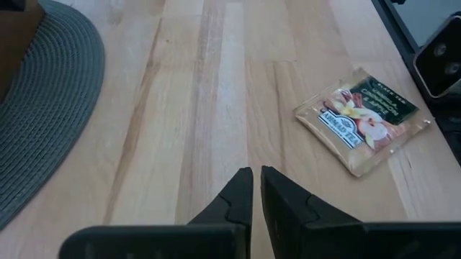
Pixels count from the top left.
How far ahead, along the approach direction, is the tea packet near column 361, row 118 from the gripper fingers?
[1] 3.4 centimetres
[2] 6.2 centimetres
[2] 6.2 centimetres
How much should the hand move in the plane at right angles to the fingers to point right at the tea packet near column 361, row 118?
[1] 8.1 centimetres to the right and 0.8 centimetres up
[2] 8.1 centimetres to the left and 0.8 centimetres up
[1] 8.1 centimetres to the right and 0.8 centimetres up
